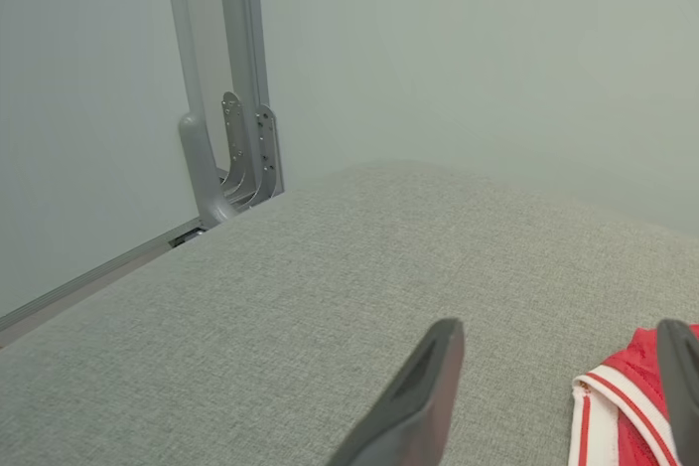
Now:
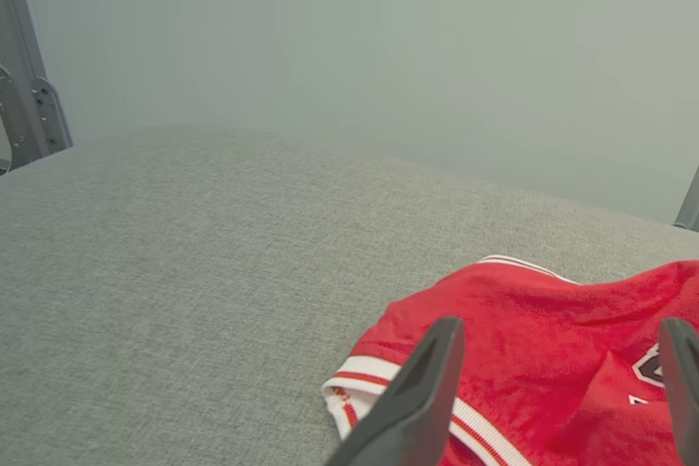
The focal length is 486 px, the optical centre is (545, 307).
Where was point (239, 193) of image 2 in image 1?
[474, 229]
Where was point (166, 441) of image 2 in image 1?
[475, 438]
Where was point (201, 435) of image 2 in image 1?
[499, 437]
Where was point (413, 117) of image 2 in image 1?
[572, 157]
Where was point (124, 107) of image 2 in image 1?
[325, 133]
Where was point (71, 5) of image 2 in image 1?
[296, 46]
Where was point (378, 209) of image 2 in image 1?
[586, 251]
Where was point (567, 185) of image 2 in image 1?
out of view
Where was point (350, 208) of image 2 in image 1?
[564, 248]
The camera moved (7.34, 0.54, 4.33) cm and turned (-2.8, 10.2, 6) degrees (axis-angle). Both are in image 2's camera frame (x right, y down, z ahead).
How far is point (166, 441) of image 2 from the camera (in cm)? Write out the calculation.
Same point in image 1: (475, 438)
Lens distortion: too large to triangulate
Depth by eye ≈ 17.3 cm
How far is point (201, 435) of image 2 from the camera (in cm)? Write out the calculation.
Same point in image 1: (499, 437)
Lens distortion: too large to triangulate
Depth by eye ≈ 17.7 cm
